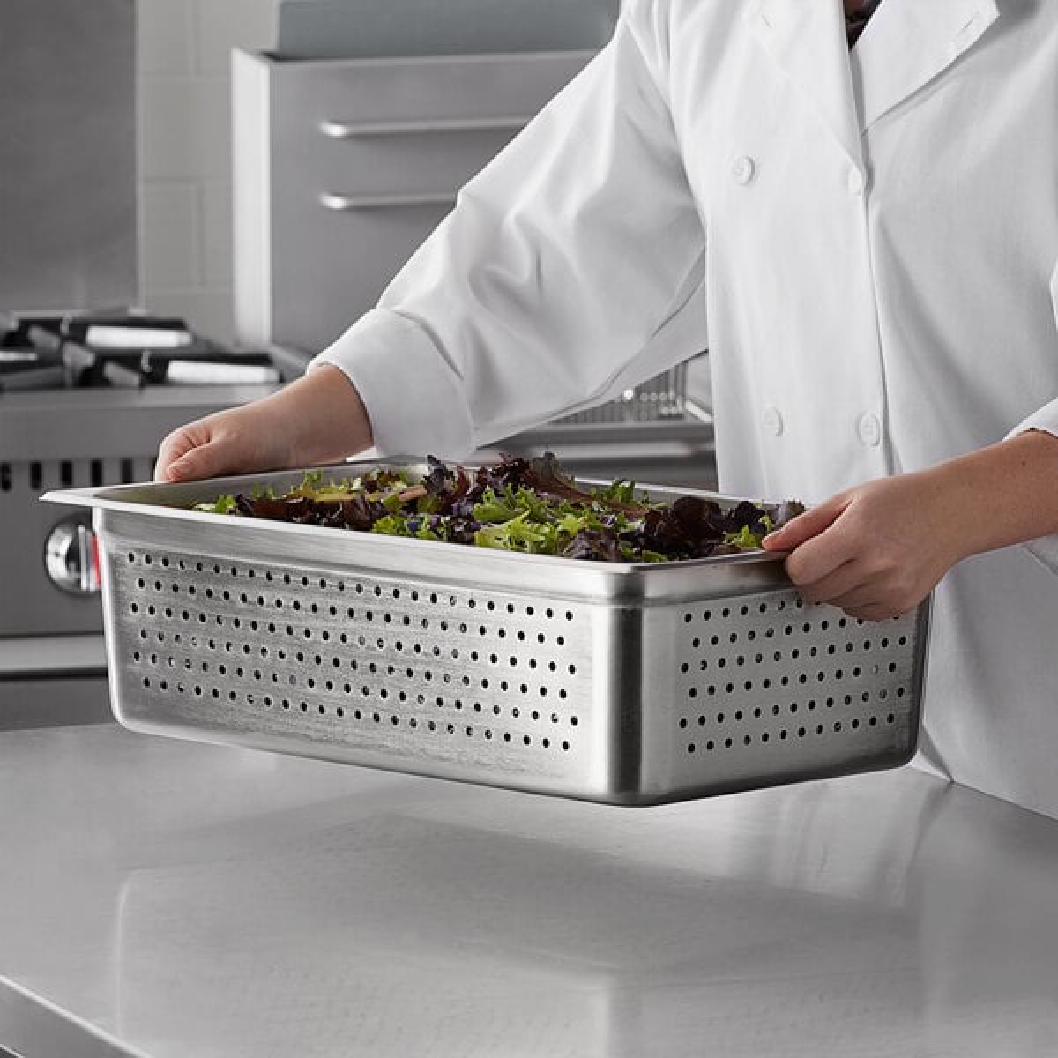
From the image, estimate how long the perforated pan really is. A rough figure will do. Don't use digits.
Fifty-two centimetres

Say how far the perforated pan located at 489,655 is from the mixed greens located at 519,512. A rough figure will do. Don't use digits.
Fourteen centimetres

